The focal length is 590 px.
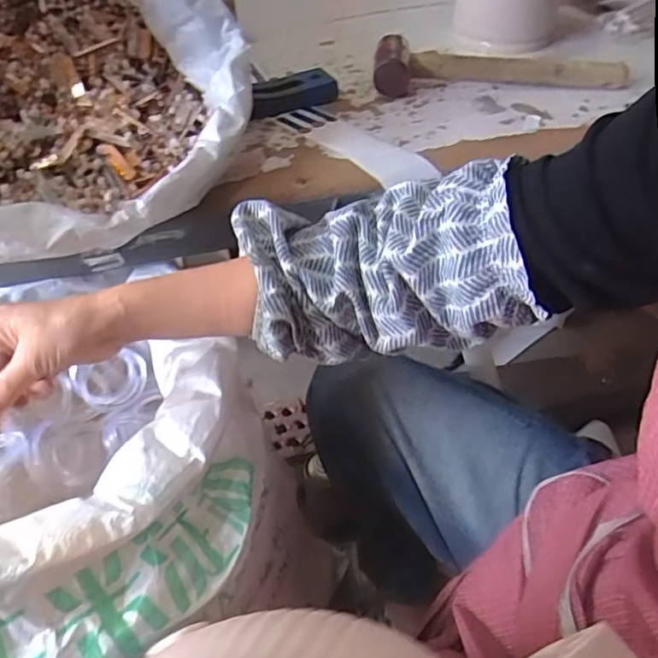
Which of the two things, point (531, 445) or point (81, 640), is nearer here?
point (81, 640)

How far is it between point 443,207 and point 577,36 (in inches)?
25.75

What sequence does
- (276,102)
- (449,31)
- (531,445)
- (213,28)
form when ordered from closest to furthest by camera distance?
(531,445) < (213,28) < (276,102) < (449,31)

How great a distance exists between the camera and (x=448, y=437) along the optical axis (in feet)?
1.742

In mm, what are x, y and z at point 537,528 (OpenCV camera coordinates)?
(161, 154, 451)

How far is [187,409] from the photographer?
17.92 inches

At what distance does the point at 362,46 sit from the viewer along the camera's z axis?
2.776 ft

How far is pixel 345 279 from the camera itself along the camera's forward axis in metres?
0.387

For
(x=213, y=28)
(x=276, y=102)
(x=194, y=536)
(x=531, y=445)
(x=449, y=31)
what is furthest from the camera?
(x=449, y=31)

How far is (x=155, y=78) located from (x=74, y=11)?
146 millimetres

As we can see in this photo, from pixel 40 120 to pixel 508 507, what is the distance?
544mm

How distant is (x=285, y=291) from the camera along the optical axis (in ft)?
1.268

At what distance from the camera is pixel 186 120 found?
568 millimetres

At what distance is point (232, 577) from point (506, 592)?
213 millimetres

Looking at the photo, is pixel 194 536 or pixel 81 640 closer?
pixel 81 640

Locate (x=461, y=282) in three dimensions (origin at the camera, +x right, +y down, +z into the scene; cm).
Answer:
(7.9, -2.8, 34.6)

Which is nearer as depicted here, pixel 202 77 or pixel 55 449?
pixel 55 449

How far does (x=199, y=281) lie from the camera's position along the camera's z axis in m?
0.415

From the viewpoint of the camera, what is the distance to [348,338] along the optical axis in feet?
1.374

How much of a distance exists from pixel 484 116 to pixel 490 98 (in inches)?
1.99

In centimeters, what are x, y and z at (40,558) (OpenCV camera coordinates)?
(-17.8, 14.2, 36.2)

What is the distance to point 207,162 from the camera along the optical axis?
1.667 feet

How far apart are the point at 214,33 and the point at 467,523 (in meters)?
0.520
